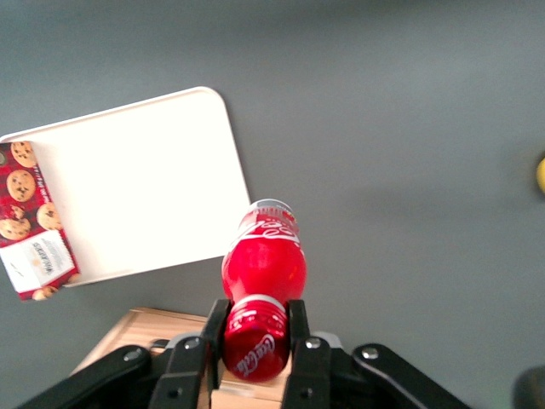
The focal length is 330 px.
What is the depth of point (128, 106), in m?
0.49
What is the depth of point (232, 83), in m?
0.48
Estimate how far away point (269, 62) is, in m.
0.48
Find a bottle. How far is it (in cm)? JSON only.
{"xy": [264, 266], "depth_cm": 15.6}
